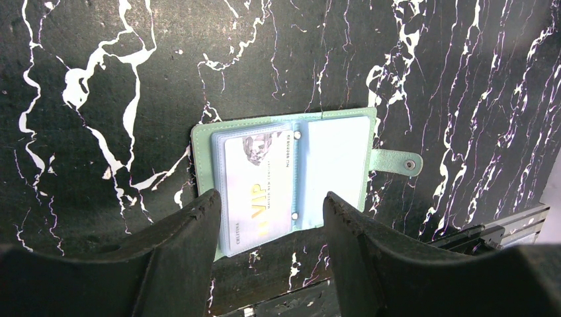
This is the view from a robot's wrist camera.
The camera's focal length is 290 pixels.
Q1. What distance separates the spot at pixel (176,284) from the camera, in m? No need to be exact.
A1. Roughly 0.08 m from the viewpoint.

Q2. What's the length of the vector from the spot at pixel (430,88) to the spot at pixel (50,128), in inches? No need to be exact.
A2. ~12 in

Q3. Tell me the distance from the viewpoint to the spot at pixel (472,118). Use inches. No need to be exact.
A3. Its depth is about 14 in.

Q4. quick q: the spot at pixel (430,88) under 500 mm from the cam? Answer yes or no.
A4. yes

